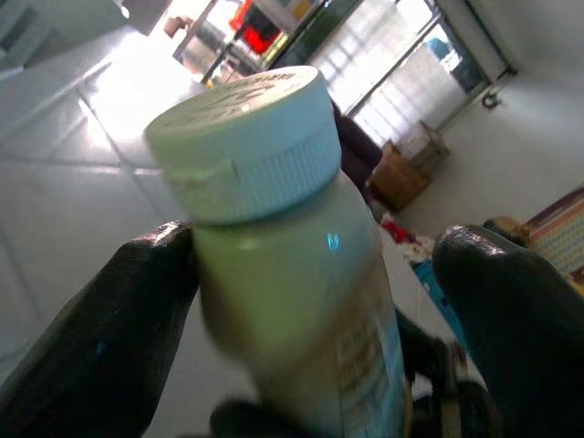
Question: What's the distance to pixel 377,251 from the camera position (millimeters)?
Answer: 88

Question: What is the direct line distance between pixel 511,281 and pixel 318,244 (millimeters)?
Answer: 37

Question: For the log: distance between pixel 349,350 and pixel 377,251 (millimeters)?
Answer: 24

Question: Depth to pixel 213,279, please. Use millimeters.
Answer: 77

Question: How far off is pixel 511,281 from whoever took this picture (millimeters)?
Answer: 68

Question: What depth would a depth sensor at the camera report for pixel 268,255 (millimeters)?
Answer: 70

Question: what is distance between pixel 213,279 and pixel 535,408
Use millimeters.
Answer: 62

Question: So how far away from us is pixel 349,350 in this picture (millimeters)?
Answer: 79

